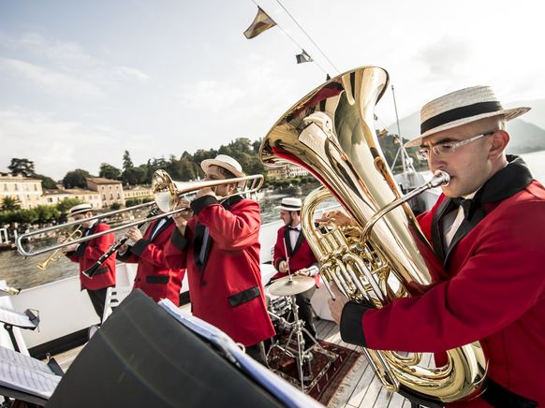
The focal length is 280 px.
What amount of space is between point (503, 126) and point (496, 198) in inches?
13.5

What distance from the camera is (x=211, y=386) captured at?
21.7 inches

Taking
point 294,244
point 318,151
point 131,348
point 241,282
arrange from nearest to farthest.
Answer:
1. point 131,348
2. point 318,151
3. point 241,282
4. point 294,244

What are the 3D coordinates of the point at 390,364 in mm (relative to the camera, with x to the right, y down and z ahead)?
(600, 818, 1405)

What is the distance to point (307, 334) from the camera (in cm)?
375

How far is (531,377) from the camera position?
0.98 m

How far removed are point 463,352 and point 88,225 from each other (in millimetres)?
5808

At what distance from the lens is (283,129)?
1.49 metres

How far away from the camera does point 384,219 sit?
3.97 feet

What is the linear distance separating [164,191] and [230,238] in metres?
0.73

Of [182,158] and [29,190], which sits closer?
[29,190]

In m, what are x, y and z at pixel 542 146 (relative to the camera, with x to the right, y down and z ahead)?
(36.06, -7.70, 36.00)

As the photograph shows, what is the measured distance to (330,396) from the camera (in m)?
2.82

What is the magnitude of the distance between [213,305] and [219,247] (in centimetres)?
48

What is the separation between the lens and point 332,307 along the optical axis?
138 centimetres

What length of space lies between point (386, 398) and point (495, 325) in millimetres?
2296

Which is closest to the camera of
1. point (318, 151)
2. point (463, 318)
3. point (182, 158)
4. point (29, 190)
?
point (463, 318)

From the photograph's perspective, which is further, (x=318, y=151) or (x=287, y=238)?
(x=287, y=238)

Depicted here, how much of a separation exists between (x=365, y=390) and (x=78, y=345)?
15.0 feet

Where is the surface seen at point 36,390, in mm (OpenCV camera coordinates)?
(-1113, 879, 1332)

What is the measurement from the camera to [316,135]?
1.43 metres

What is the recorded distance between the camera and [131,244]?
3.46 metres

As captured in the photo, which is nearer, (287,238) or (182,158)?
(287,238)
